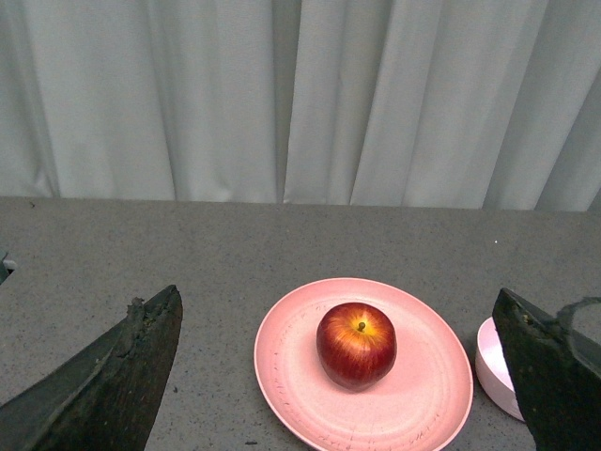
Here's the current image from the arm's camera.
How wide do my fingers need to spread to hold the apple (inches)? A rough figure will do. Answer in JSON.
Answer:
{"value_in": 3}
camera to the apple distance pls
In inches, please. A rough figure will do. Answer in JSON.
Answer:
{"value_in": 14}
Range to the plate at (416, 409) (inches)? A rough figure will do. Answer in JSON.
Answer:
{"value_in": 14}
